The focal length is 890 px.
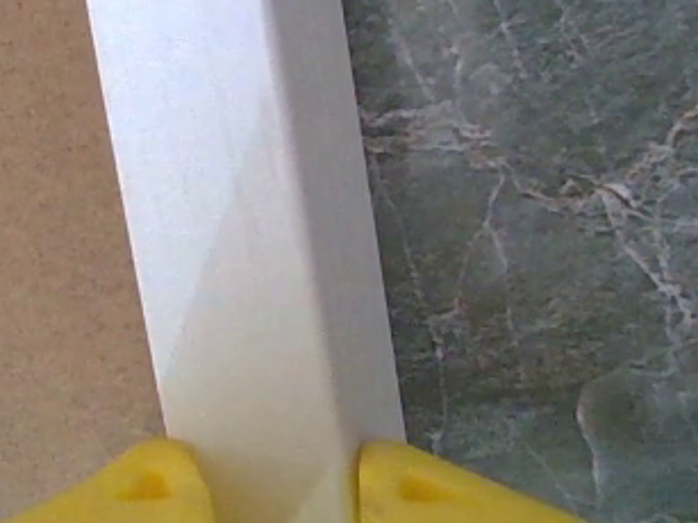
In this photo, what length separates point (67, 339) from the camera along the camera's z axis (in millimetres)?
121

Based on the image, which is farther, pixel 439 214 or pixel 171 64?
pixel 439 214

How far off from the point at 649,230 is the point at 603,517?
3.5 cm

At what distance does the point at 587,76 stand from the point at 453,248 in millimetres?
25

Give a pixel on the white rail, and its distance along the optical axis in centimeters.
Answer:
[210,28], 7.9 centimeters

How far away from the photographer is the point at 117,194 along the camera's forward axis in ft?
0.370

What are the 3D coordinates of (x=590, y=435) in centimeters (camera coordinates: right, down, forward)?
(2.8, 2.0, 10.7)

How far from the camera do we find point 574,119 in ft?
0.318

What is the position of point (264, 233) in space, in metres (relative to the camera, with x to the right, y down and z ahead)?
(-0.008, -0.003, 0.083)

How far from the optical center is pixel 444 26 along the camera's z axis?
0.320 feet

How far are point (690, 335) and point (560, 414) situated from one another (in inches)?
0.68

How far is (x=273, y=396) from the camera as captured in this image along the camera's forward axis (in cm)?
8.6

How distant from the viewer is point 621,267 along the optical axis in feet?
0.329

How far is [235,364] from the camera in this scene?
86 mm

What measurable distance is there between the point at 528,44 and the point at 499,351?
0.036 m

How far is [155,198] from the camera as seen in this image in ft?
0.277

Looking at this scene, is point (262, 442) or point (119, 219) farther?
point (119, 219)

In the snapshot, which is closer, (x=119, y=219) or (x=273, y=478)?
(x=273, y=478)
